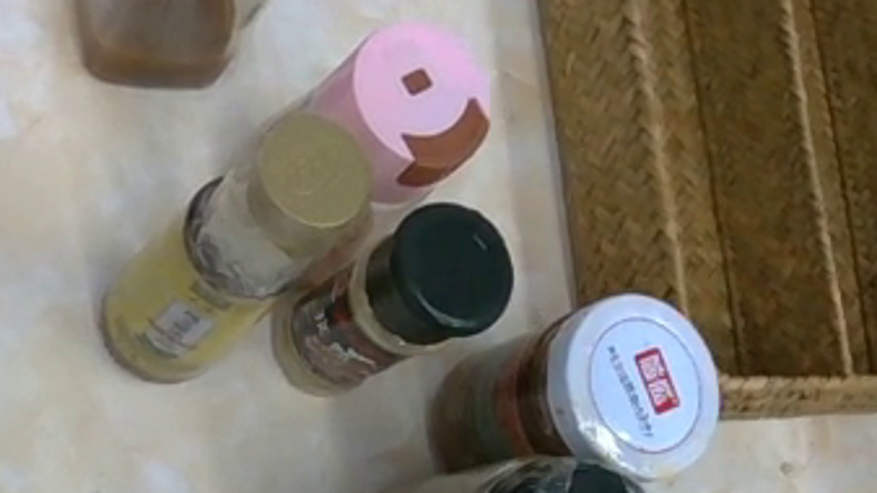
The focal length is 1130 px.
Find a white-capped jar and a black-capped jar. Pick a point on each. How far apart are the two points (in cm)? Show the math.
White-capped jar: pixel (595, 390), depth ≈ 35.3 cm
Black-capped jar: pixel (419, 291), depth ≈ 32.5 cm
Gap in the image plane ≈ 6.4 cm
Depth gap = 35.3 − 32.5 = 2.8 cm
Straight-line distance = √(gap in the image plane² + depth gap²) = √(6.4² + 2.8²) = 7.0 cm
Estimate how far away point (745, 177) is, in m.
0.49
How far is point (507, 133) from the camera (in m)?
0.48
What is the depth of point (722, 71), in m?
0.51
